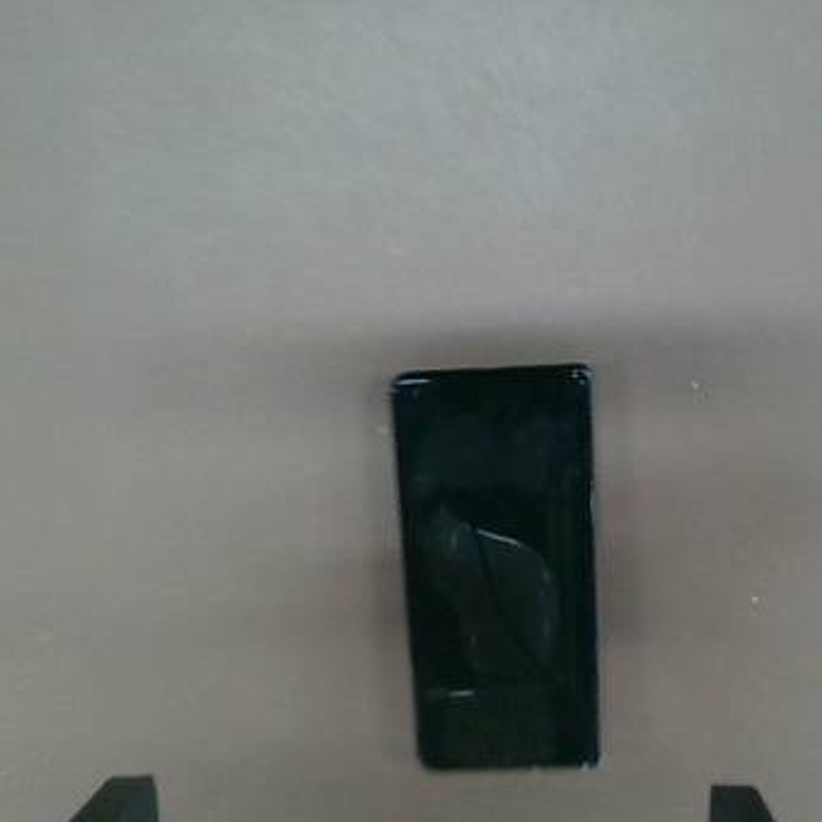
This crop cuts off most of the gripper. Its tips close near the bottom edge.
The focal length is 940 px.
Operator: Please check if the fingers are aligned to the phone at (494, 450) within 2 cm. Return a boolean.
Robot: False
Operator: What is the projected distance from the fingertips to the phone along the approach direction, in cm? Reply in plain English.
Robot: Close to 18.2 cm.
